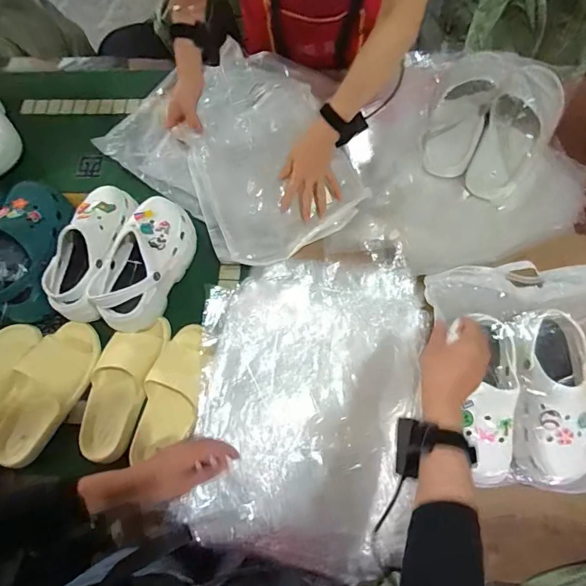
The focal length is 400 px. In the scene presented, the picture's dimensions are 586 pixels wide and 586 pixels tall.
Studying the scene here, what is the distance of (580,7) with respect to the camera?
0.971 metres

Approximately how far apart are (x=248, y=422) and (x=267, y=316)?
17.1cm

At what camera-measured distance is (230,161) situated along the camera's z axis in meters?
0.809

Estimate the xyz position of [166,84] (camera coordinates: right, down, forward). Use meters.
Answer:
(-0.263, -0.434, 0.883)

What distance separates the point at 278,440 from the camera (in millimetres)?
601

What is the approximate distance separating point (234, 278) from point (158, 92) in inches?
18.23

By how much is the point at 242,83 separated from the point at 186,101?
0.134 metres

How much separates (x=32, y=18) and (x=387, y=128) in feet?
3.029

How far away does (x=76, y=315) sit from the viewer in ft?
2.319

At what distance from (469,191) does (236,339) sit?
48.5 cm

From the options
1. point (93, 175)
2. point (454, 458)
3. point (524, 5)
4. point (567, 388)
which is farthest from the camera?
point (524, 5)

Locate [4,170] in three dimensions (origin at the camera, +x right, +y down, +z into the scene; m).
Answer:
(-0.578, -0.243, 0.851)

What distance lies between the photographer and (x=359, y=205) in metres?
0.732

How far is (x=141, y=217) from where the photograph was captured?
0.704 m

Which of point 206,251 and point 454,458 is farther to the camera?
point 206,251

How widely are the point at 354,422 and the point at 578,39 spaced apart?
1119 mm

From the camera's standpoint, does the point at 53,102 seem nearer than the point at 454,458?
No

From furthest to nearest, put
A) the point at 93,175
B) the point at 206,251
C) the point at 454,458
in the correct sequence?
the point at 93,175 > the point at 206,251 > the point at 454,458

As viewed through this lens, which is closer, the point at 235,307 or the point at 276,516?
the point at 276,516

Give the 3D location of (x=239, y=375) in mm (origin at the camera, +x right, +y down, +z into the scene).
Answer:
(-83, 133, 625)

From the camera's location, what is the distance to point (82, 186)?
2.781ft

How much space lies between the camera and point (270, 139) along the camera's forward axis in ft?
2.627

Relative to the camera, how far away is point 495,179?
27.23 inches
